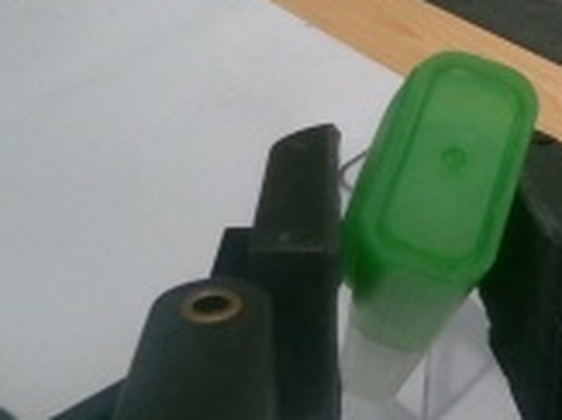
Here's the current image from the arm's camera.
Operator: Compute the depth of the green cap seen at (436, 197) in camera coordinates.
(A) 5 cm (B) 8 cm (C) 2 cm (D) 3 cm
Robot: (B)
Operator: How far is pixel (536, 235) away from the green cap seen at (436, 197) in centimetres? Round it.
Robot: 1 cm
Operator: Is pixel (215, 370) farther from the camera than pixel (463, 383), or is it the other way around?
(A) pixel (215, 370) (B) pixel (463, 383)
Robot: (B)
